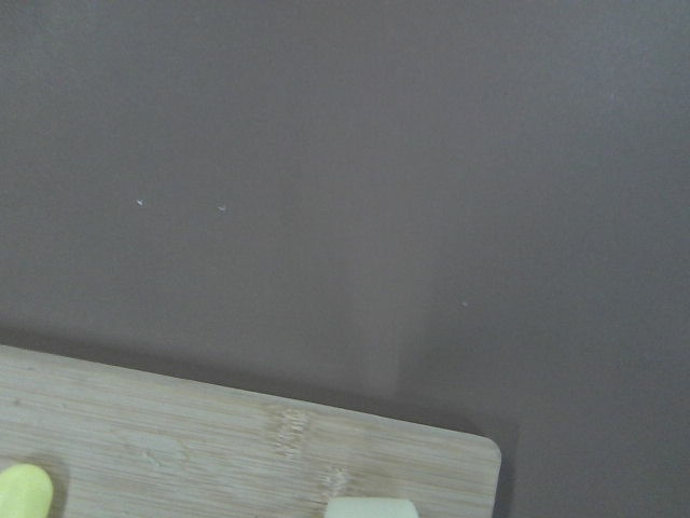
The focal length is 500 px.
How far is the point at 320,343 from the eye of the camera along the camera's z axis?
220mm

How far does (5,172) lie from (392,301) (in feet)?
0.598

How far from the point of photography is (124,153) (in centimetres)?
22.5

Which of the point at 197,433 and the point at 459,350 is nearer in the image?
the point at 197,433

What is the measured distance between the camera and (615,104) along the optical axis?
0.231m

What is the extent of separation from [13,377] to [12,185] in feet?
0.279

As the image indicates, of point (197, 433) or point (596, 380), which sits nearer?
point (197, 433)

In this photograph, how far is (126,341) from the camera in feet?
0.716

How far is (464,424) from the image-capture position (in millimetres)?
219

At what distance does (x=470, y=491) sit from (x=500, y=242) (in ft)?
0.348

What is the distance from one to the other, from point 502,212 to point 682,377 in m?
0.109

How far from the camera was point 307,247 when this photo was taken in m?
0.223

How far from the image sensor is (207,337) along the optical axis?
0.720 feet

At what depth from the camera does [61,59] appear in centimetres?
22.7

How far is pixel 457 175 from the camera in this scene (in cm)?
22.7

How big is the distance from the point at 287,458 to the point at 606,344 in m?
0.148

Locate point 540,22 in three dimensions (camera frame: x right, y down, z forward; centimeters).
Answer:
(9.1, -11.1, 23.3)

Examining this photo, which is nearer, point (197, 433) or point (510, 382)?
point (197, 433)

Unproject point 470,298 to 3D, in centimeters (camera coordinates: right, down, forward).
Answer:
(5.6, 1.7, 22.4)

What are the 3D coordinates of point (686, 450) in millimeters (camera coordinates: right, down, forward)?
(152, 84, 221)
